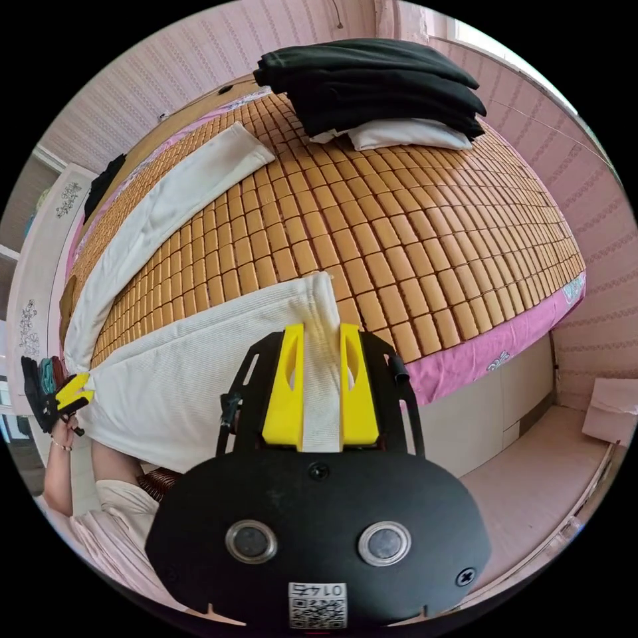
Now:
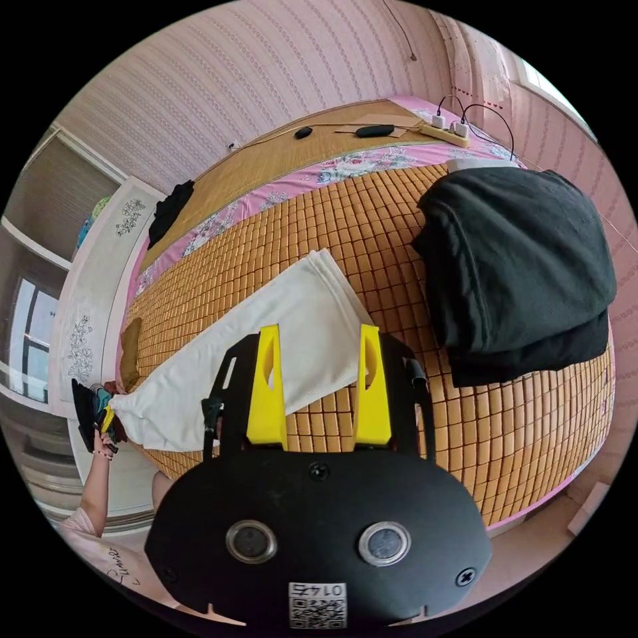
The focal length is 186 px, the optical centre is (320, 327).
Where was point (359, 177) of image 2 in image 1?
[260, 99]
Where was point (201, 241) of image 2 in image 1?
[130, 182]
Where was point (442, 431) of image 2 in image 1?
[323, 188]
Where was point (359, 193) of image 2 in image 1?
[257, 105]
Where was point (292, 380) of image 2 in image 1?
[179, 203]
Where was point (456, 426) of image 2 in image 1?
[339, 182]
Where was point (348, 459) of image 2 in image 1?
on the gripper
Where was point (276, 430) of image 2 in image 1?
on the gripper
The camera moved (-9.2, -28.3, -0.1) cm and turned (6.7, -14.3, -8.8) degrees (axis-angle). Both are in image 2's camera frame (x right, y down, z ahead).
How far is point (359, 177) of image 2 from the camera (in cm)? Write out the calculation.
Same point in image 1: (260, 99)
Lens distortion: too large to triangulate
Depth ≈ 37.6 cm
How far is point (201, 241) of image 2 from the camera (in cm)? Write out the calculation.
Same point in image 1: (130, 182)
Lens distortion: too large to triangulate
Depth ≈ 55.9 cm
